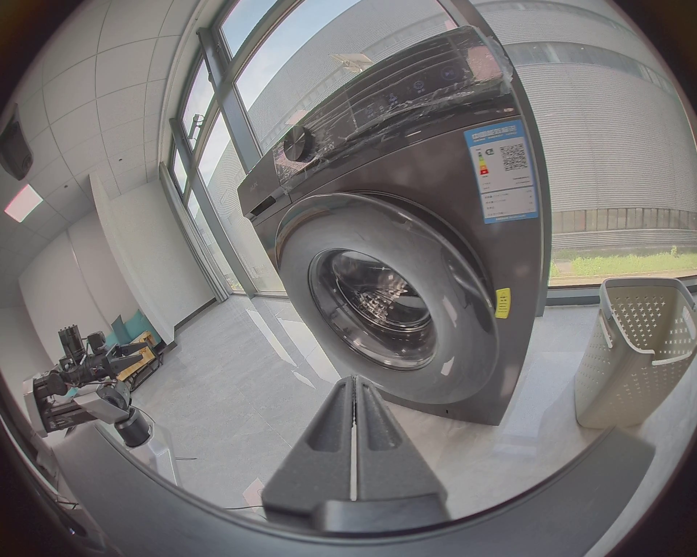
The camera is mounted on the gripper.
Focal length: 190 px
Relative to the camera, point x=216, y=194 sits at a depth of 1.8 m.
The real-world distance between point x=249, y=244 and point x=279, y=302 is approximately 0.7 m.
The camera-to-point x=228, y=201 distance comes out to 1.8 m.
